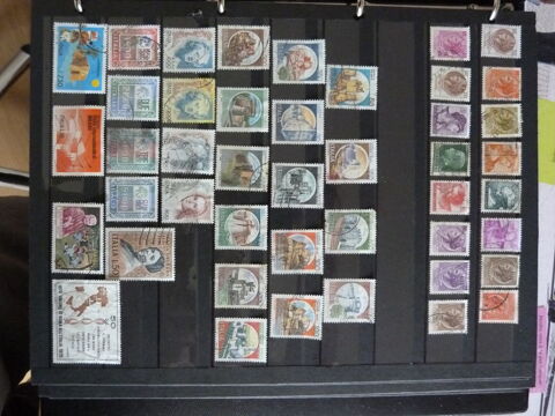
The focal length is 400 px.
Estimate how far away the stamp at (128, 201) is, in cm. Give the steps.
Edge pixels: (105, 199), (158, 199)
True span: about 3.1 cm
Span in pixels = 158 - 105 = 53 px
Distance = focal length * true span / span in pixels = 400 * 3.1 / 53 = 23.4 cm
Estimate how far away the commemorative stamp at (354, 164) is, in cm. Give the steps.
Edge pixels: (325, 161), (376, 161)
True span: about 3.0 cm
Span in pixels = 376 - 325 = 51 px
Distance = focal length * true span / span in pixels = 400 * 3.0 / 51 = 23.5 cm
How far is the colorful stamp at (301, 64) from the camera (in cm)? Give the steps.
Edge pixels: (272, 61), (325, 61)
True span: about 3.1 cm
Span in pixels = 325 - 272 = 53 px
Distance = focal length * true span / span in pixels = 400 * 3.1 / 53 = 23.4 cm
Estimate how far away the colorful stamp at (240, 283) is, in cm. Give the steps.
Edge pixels: (214, 285), (267, 285)
True span: about 3.1 cm
Span in pixels = 267 - 214 = 53 px
Distance = focal length * true span / span in pixels = 400 * 3.1 / 53 = 23.4 cm
